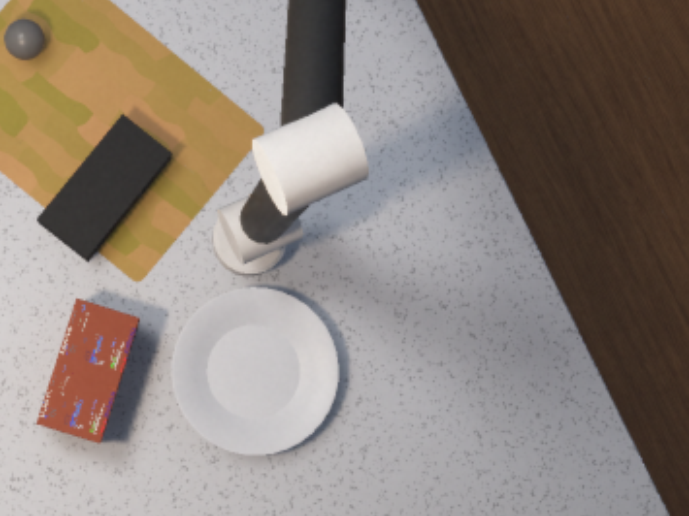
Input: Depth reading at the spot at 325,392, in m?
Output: About 1.35 m
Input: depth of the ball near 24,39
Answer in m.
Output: About 1.31 m
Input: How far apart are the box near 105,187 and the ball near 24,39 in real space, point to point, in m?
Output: About 0.17 m
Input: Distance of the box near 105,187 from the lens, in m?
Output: About 1.32 m
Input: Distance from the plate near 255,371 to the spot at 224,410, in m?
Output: About 0.05 m
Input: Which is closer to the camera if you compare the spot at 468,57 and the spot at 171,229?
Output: The spot at 171,229
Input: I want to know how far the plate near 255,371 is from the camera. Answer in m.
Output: About 1.35 m
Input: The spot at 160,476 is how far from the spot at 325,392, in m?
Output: About 0.19 m
